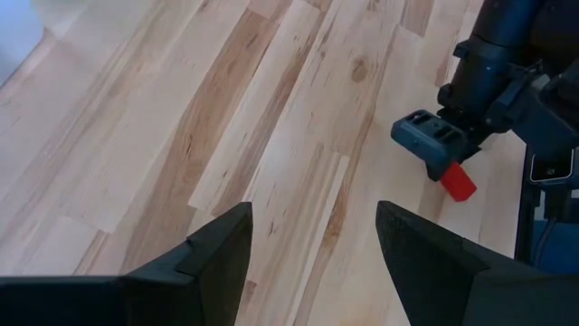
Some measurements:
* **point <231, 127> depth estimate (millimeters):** 293
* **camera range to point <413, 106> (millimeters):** 355
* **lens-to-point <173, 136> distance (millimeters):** 277
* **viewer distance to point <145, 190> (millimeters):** 259
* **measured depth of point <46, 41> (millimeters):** 270
